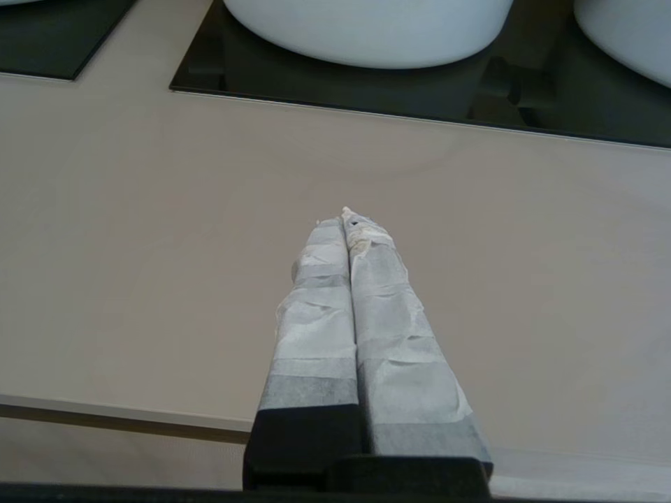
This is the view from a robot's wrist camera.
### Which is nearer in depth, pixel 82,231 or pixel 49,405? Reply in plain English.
That's pixel 49,405.

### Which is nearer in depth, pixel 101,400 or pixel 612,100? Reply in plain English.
That's pixel 101,400.

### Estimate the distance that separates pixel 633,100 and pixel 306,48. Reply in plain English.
About 29.6cm.

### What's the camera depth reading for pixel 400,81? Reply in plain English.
Maybe 40.0cm.

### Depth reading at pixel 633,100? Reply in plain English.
Close to 41.4cm.

